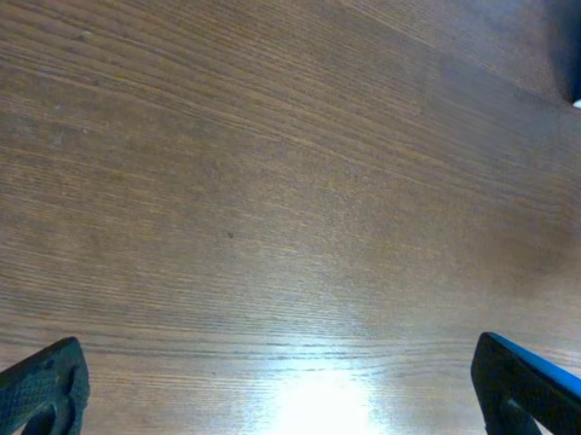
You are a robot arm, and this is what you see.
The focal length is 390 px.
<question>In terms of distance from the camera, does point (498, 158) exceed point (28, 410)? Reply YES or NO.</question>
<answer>YES</answer>
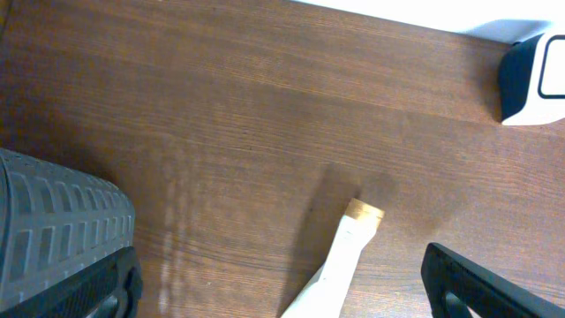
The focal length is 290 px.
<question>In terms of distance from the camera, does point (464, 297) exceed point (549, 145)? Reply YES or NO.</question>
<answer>NO</answer>
